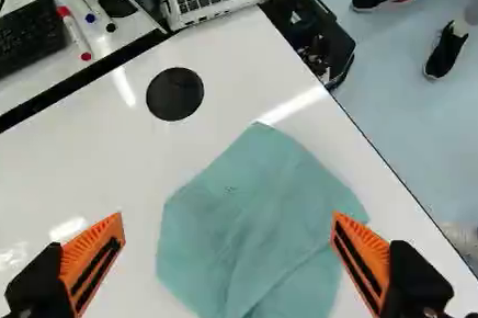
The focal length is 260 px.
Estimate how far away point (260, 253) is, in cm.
28.2
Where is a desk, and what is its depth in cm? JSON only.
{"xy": [60, 207], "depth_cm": 37.0}
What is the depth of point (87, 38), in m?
0.438
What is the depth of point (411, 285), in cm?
10.8
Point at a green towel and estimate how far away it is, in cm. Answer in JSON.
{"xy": [252, 249], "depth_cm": 28.3}
